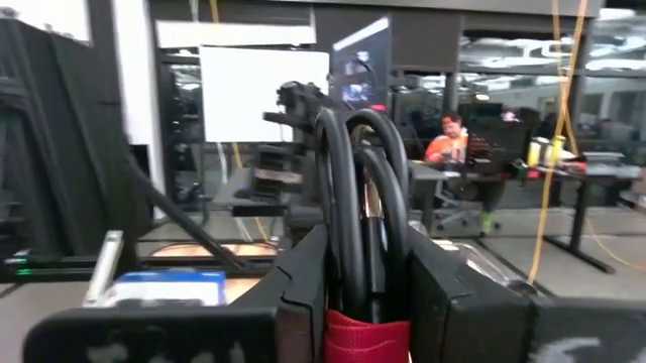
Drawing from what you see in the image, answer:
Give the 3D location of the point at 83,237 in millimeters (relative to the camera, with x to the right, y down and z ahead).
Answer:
(-1852, 427, 2430)

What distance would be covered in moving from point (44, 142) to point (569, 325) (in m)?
2.925

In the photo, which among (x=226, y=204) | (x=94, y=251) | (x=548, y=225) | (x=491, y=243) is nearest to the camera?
(x=226, y=204)

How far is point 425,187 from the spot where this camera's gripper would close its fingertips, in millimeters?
1029

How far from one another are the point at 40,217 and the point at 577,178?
12.346 ft

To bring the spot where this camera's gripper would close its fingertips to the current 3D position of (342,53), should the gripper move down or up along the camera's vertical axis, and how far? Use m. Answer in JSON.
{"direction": "up", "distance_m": 0.537}

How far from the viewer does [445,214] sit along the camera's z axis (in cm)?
334.9

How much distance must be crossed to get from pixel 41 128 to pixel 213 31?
59.62 inches

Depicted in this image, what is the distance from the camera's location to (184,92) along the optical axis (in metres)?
3.379

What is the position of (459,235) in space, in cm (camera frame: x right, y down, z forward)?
(124.7, 52.8, 314.3)

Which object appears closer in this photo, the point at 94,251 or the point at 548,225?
the point at 94,251

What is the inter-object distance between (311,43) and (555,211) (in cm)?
322.7

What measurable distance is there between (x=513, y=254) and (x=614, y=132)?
2.322 meters

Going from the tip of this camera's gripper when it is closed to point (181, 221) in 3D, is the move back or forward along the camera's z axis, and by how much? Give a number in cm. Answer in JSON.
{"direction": "forward", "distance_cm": 53.4}

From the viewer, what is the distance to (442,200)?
3.268m

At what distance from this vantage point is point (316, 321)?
0.066 m

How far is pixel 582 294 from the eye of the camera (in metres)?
2.090

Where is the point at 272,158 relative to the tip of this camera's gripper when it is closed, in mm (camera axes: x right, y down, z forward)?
(-75, -43, 257)

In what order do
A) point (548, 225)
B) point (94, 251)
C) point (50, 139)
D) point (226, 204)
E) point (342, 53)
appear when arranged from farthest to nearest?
point (548, 225) > point (94, 251) > point (50, 139) > point (342, 53) > point (226, 204)

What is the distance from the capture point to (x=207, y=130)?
117.08 inches

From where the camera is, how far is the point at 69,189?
234.2 centimetres

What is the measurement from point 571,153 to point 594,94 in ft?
5.488

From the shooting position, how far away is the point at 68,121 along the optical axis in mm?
2379

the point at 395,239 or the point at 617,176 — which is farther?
the point at 617,176

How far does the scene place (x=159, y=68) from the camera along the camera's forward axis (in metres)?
3.306

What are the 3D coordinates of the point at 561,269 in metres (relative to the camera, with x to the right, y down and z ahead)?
(1.736, 0.669, 2.432)

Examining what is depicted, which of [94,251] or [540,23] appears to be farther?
[540,23]
